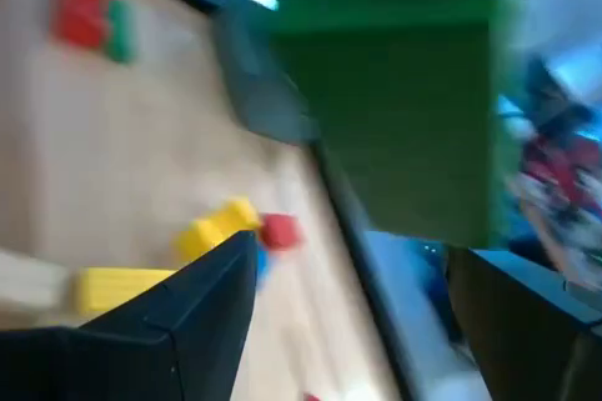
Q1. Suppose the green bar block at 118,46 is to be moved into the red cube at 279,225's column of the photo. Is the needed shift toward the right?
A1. yes

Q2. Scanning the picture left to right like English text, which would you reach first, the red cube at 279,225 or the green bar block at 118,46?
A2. the green bar block

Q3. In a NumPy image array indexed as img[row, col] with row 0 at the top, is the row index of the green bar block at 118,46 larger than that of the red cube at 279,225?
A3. no

